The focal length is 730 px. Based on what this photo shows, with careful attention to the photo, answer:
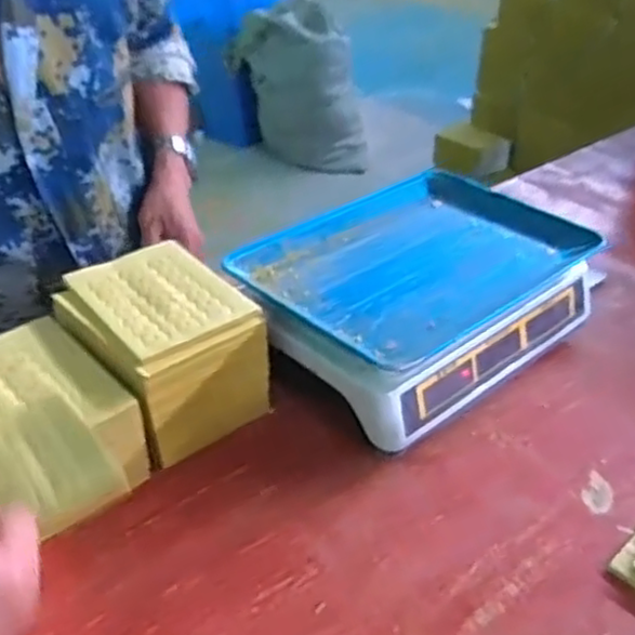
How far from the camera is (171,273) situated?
691 millimetres

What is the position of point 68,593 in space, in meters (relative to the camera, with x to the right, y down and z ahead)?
(-0.184, 0.204, 0.525)

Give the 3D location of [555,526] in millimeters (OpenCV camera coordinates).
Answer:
(193, 170, 580)

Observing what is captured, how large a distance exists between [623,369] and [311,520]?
1.257ft

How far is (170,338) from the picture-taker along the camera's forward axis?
23.88 inches

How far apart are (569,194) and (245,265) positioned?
22.29 inches

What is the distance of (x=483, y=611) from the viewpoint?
1.699ft

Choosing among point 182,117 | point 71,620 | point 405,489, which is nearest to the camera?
point 71,620

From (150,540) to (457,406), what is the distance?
0.289m

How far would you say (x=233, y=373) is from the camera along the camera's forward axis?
0.638m

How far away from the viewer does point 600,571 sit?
0.543m

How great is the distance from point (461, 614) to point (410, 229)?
40.5 centimetres

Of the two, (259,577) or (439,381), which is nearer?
(259,577)

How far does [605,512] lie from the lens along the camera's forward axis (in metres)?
0.592

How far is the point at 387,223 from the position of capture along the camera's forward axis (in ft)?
2.565

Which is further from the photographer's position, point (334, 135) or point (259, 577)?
point (334, 135)

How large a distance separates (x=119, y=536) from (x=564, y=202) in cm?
79.8

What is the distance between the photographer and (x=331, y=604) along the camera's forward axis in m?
0.519

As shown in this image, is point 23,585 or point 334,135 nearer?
point 23,585

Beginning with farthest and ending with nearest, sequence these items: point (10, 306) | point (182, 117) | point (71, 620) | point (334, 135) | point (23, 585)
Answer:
point (334, 135), point (182, 117), point (10, 306), point (71, 620), point (23, 585)

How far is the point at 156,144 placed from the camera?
0.914m

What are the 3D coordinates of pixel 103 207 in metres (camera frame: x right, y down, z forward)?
(-0.236, -0.119, 0.822)

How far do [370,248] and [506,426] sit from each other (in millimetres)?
222
